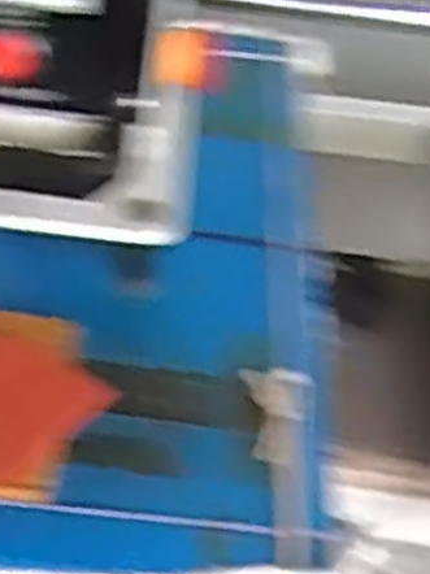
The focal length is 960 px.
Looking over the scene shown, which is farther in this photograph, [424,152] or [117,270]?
[424,152]

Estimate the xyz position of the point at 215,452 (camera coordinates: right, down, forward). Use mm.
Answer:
(0, 103, 599)

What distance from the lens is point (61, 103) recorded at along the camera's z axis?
0.494 metres

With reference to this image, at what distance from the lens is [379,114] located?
3.565ft

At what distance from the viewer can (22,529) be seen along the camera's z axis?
0.529 m

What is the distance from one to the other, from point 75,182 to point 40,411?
0.554 feet

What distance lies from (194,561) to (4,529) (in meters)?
0.107

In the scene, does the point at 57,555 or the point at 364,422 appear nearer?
the point at 57,555

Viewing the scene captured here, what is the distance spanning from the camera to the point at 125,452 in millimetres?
584

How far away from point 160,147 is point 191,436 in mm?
194

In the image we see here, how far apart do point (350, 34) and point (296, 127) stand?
23.9 cm

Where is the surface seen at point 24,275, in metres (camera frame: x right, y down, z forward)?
(-0.136, -0.008, 0.678)

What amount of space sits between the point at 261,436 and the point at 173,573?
0.110m

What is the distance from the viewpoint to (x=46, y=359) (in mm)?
607

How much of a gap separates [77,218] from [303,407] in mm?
192

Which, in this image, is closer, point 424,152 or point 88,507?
point 88,507

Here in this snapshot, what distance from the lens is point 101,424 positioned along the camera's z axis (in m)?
0.593

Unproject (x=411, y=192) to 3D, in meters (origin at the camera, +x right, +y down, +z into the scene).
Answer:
(0.220, -0.106, 1.115)

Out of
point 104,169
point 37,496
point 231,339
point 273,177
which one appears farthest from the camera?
point 273,177

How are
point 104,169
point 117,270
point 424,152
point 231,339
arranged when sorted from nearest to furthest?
point 104,169 < point 117,270 < point 231,339 < point 424,152

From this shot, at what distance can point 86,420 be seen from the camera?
23.30 inches

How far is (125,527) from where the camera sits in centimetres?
53.6

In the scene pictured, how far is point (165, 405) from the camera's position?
610mm
